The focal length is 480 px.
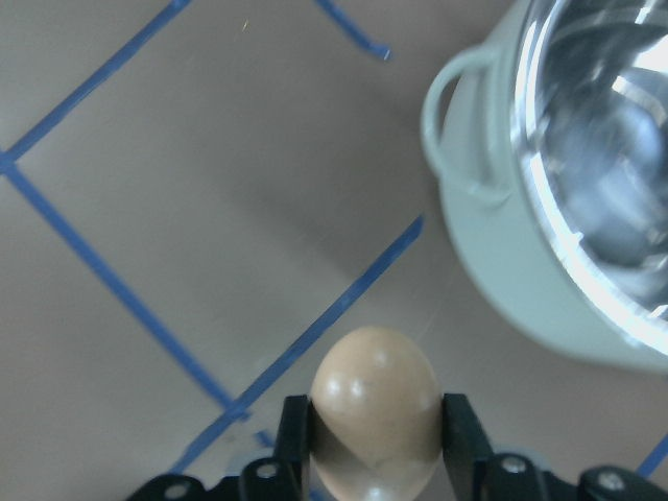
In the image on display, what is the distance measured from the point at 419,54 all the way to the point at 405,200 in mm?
121

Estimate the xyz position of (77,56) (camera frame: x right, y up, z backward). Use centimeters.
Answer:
(-18.9, 14.0, -34.9)

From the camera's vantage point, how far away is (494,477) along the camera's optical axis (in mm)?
109

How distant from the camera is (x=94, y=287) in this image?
1.080 ft

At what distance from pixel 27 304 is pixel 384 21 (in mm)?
334

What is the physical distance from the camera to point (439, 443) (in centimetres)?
15.2

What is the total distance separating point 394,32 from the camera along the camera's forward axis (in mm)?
385

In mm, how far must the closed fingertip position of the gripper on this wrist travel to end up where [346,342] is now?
29

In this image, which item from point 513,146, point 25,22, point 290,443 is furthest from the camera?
point 25,22

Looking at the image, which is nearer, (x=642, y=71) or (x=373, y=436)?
(x=373, y=436)

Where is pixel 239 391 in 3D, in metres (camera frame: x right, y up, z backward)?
(-0.068, -0.098, -0.333)

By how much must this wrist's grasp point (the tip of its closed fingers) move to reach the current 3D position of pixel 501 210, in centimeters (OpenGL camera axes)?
(7.4, 7.9, -9.3)

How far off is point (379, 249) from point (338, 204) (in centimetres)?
4.6

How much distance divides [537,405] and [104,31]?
0.421 metres

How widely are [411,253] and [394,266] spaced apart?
17 millimetres

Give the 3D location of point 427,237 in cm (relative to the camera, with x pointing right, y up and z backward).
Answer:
(6.7, 0.9, -36.2)

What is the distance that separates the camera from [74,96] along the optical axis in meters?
0.344

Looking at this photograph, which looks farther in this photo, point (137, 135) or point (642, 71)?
point (137, 135)

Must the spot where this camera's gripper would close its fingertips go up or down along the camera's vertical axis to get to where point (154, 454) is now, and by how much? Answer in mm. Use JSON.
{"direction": "down", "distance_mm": 78}

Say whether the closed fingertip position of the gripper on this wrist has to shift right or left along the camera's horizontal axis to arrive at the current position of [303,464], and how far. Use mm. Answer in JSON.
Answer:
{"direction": "left", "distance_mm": 21}

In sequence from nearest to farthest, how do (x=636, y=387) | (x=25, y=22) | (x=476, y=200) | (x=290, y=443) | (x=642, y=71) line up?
(x=290, y=443) < (x=476, y=200) < (x=642, y=71) < (x=25, y=22) < (x=636, y=387)

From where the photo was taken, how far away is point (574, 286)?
0.226 metres

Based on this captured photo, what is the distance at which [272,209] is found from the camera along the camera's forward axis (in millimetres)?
353

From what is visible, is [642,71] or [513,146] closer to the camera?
[513,146]

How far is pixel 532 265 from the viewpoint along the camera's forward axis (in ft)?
0.818

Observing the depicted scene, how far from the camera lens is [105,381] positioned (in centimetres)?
32.2

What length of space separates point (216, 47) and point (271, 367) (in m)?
0.241
